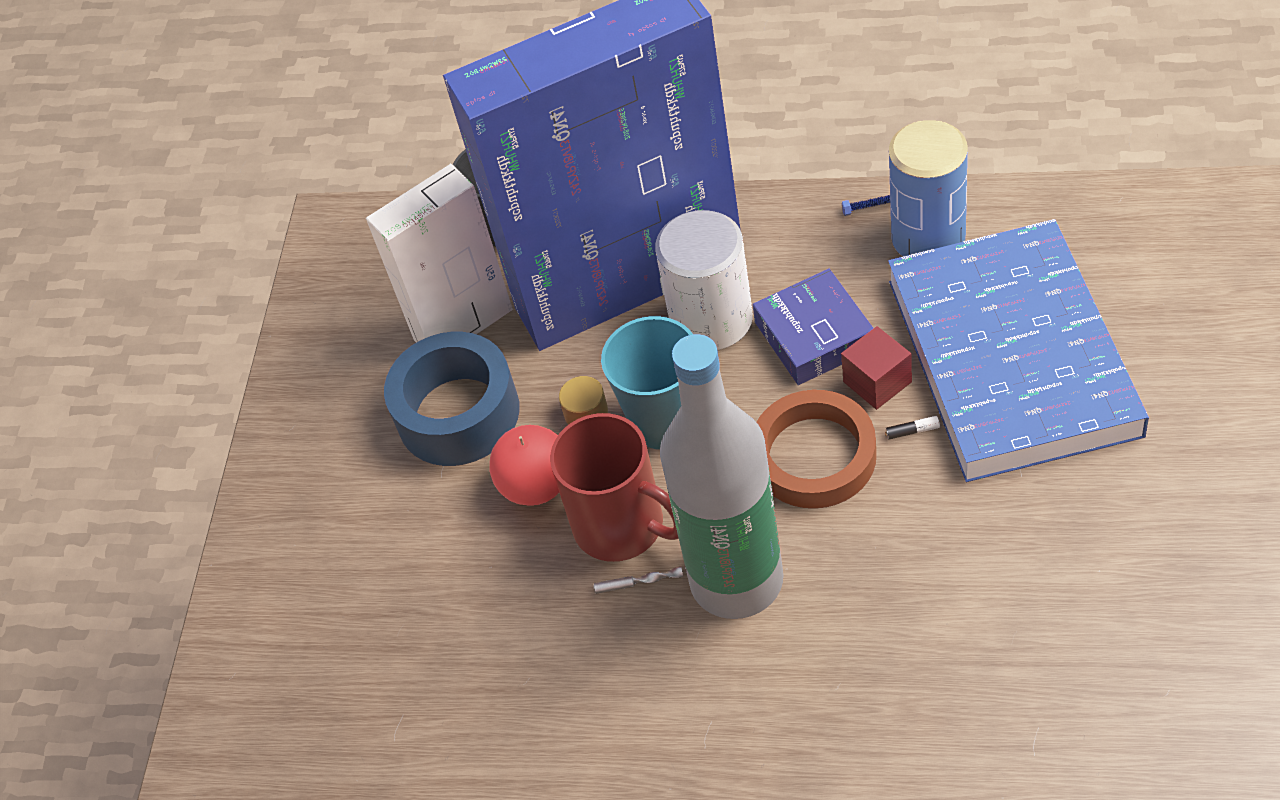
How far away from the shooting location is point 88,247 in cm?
278.2

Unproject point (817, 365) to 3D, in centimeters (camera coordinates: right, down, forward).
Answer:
(15.2, -2.9, 149.7)

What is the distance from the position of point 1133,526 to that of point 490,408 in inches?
20.97

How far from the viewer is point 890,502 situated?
1.427 m

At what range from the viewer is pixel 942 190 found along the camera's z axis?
148.2 cm

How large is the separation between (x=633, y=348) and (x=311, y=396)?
311mm

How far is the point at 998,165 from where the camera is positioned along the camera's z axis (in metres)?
2.622

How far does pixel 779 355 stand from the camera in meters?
1.521

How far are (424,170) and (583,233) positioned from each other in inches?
53.25

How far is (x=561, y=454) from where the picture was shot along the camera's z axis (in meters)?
1.395

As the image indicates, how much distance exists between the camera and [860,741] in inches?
51.58

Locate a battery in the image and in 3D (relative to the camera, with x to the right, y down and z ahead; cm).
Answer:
[912,427], at (22.6, 2.3, 145.5)

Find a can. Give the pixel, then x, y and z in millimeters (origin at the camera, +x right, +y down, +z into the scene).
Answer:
[927,186], at (242, -180, 1477)

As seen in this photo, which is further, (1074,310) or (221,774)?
(1074,310)

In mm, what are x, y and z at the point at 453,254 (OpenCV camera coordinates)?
(-160, -125, 1501)

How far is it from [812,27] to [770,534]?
1.694 m

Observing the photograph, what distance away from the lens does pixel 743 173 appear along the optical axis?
2.683m

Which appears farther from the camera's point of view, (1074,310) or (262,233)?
(262,233)

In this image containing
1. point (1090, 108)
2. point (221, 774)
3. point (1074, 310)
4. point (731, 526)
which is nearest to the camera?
point (731, 526)
